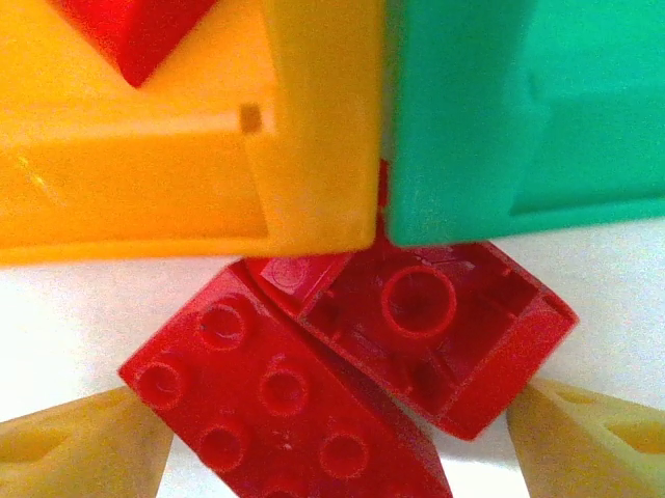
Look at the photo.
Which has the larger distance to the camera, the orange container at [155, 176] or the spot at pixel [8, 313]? spot at pixel [8, 313]
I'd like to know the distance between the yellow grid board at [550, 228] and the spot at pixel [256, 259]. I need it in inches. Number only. Not found.
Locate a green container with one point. [540, 104]
